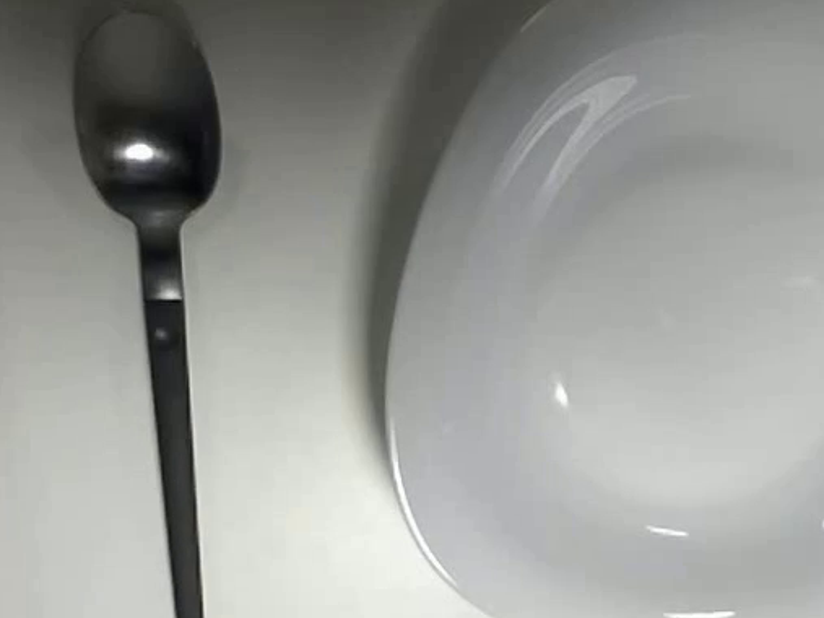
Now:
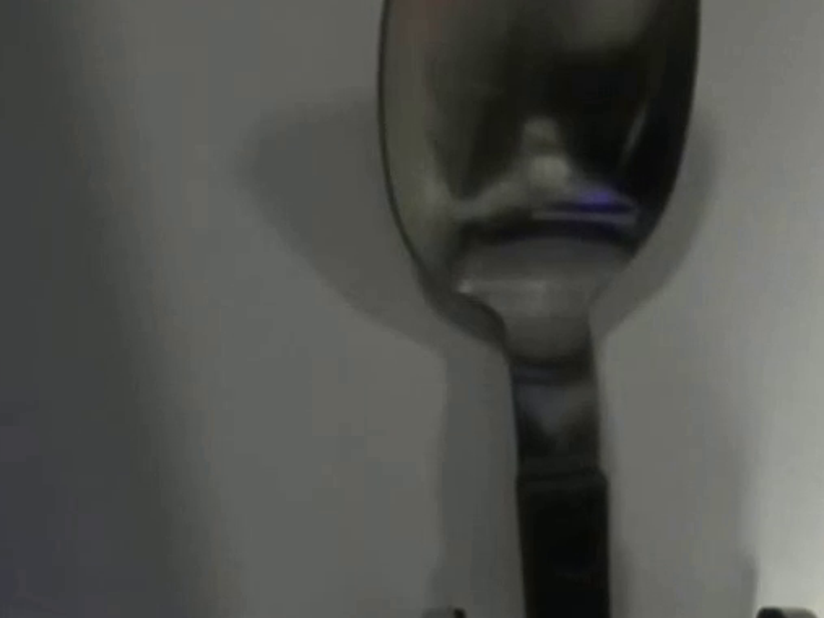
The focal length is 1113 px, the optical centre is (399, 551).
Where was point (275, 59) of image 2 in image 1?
[37, 98]
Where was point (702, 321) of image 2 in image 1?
[242, 236]
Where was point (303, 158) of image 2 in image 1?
[49, 142]
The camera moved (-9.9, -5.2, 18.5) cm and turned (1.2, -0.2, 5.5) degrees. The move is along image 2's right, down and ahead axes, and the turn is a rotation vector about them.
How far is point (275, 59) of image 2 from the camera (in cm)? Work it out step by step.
In image 1: (37, 98)
Lens distortion: small
With the camera's turn undone = (37, 98) rotated by (-1.2, 0.2, -5.5) degrees = (4, 162)
Disparity in x = 4 - 275 = -271 px
Pixels from centre = 4 - 399 = -395 px
Depth = (focal length * move right - pixels from centre * move ahead) / disparity = (1113 * (-9.9) - (-395) * 18.5) / (-271) = (-11018.7 - (-7307.5)) / (-271) = -3711.2 / (-271) = 13.7 cm
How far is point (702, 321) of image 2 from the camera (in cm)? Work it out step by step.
In image 1: (242, 236)
Lens distortion: small
With the camera's turn undone = (242, 236) rotated by (-1.2, 0.2, -5.5) degrees = (219, 277)
Disparity in x = 219 - 702 = -483 px
Pixels from centre = 219 - 399 = -180 px
Depth = (focal length * move right - pixels from centre * move ahead) / disparity = (1113 * (-9.9) - (-180) * 18.5) / (-483) = (-11018.7 - (-3330)) / (-483) = -7688.7 / (-483) = 15.9 cm
